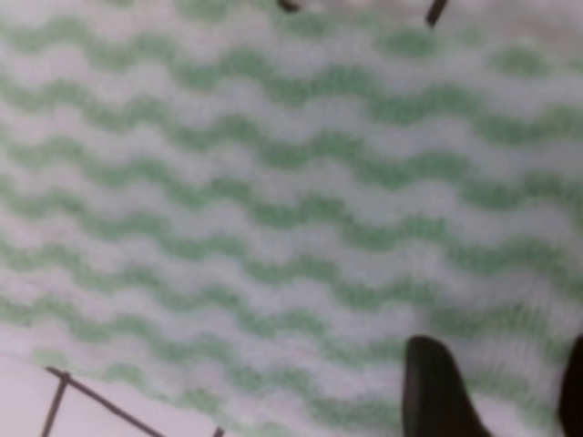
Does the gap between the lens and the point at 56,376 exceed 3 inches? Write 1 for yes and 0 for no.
1
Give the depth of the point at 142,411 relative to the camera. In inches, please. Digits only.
5.8
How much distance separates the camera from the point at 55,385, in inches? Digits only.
5.9
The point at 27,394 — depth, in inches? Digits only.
6.0
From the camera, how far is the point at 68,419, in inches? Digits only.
6.0
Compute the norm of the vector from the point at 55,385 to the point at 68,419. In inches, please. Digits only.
0.4
